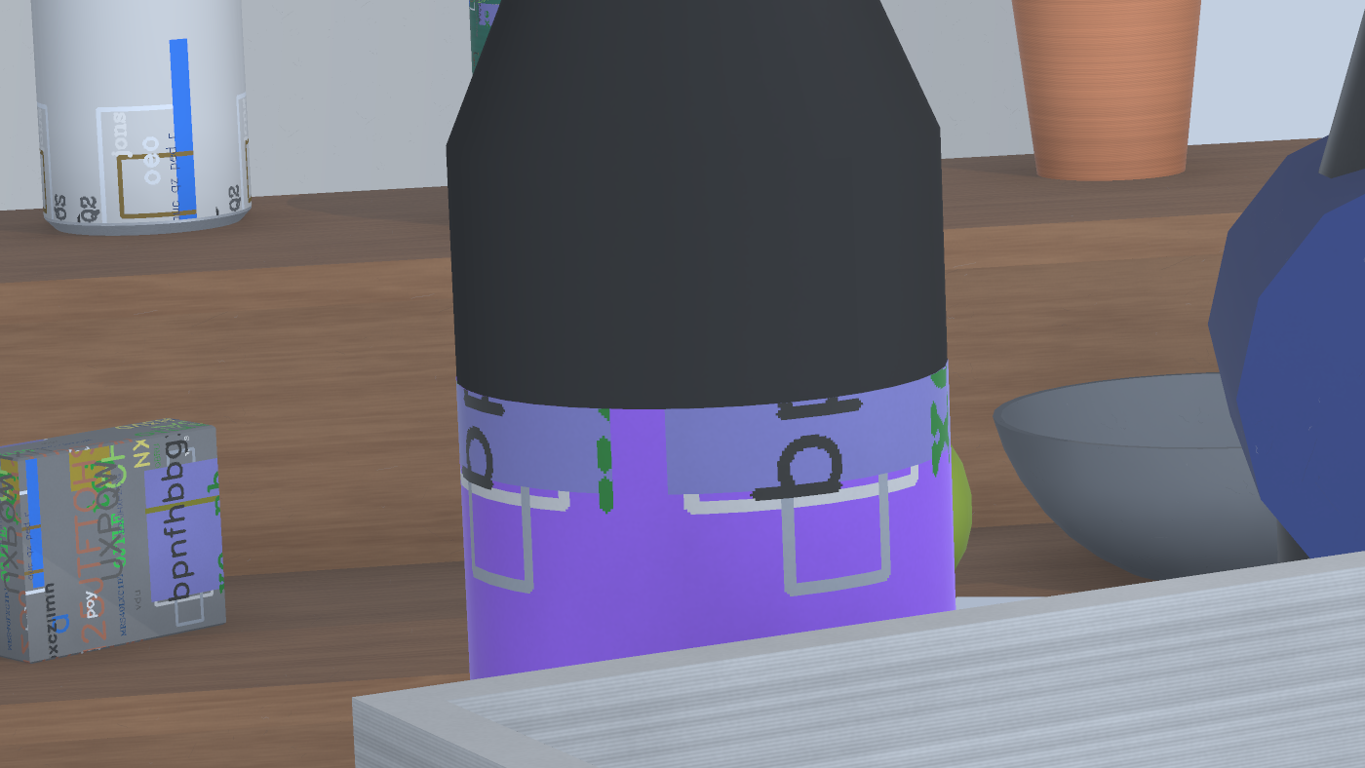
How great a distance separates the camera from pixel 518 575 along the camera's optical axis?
760mm

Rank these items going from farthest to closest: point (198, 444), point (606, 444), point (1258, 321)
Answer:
point (198, 444)
point (1258, 321)
point (606, 444)

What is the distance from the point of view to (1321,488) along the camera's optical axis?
3.519 ft

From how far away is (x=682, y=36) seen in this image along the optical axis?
74.2cm

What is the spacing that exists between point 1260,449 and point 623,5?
0.359 meters

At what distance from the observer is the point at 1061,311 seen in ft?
6.292

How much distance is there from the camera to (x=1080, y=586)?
1808 mm

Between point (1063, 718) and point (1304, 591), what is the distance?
4.5 centimetres

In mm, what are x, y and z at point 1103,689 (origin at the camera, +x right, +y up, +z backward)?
(62, -45, -741)

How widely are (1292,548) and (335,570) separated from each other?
818 mm

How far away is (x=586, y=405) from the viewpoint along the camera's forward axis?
0.747 m

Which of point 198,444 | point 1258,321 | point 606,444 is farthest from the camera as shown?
point 198,444

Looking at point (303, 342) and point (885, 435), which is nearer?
point (885, 435)

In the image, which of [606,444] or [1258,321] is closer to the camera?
[606,444]

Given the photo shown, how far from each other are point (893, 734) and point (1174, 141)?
1.118 metres

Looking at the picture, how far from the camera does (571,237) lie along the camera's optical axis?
2.439 feet

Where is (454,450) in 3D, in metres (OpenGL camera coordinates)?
(-0.085, -0.025, -1.893)

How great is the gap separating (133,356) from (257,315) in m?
0.049

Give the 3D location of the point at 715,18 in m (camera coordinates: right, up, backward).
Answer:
(0.005, 0.054, -0.743)

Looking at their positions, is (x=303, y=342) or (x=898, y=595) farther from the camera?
(x=303, y=342)

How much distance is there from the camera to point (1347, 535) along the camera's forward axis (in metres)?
1.074

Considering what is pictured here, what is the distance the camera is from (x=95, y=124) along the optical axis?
176.5 centimetres

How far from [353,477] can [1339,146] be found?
2.735 ft
